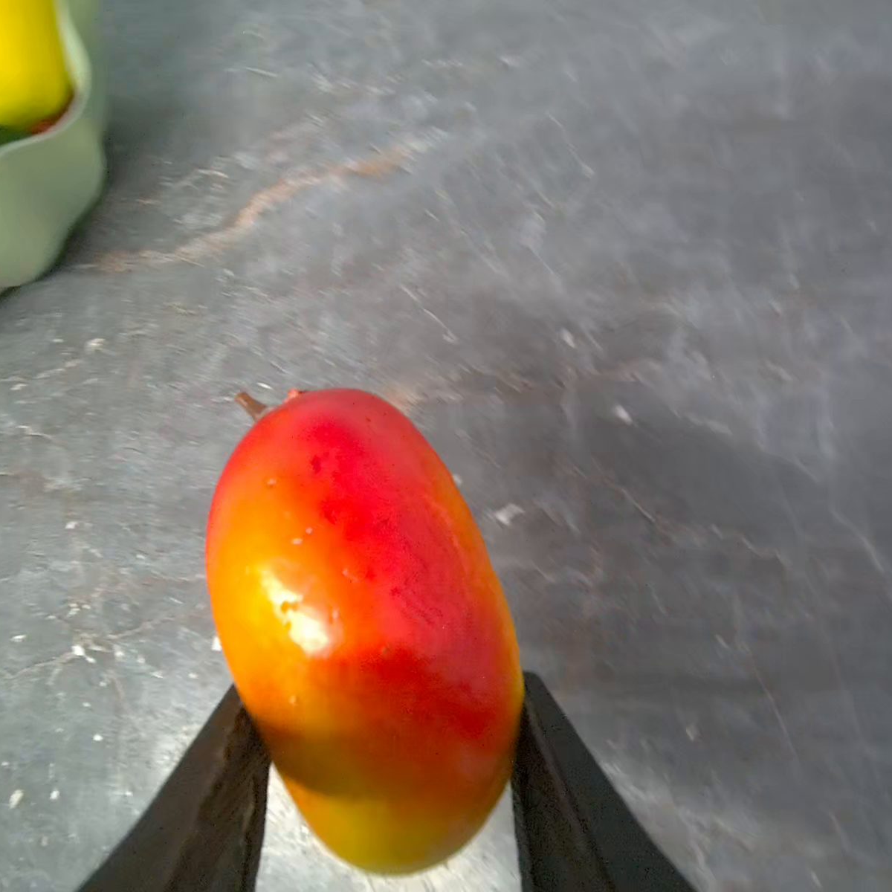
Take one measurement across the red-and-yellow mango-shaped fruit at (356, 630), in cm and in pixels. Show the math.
Real span ≈ 4.4 cm
Edge pixels: (234, 679), (496, 576)
Apparent span = √((496 − 234)² + (679 − 576)²) = 282 px
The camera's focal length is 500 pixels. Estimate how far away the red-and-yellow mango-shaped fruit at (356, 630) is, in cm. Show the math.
Distance = focal length × real span ÷ apparent span = 500 × 4.4 ÷ 282 = 7.8 cm
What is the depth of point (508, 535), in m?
0.16
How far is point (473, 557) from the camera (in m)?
0.08
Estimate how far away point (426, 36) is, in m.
0.22
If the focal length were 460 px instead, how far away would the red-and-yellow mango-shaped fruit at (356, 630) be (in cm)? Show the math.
Distance = focal length × real span ÷ apparent span = 460 × 4.4 ÷ 282 = 7.2 cm
